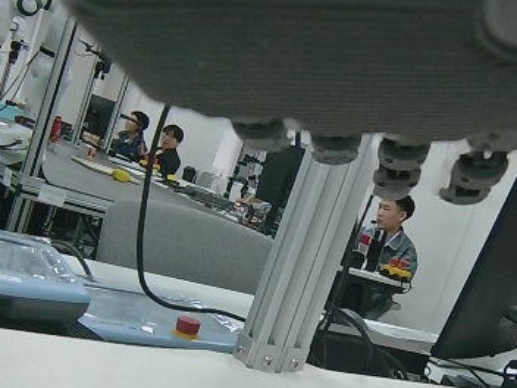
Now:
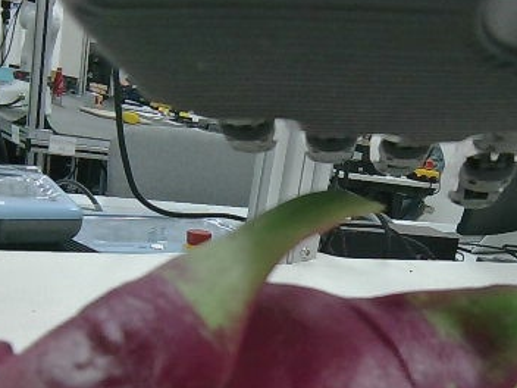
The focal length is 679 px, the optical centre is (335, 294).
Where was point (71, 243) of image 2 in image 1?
[75, 323]
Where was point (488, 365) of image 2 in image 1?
out of view
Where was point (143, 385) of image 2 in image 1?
out of view
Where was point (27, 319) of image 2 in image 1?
out of view
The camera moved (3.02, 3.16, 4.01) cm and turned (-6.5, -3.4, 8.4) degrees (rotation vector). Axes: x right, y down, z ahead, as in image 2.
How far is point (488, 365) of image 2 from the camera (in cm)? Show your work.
Same point in image 1: out of view, so can't triangulate
Depth ~ 14.0 cm
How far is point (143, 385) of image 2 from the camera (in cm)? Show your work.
Same point in image 1: out of view, so can't triangulate
Depth ~ 10.3 cm
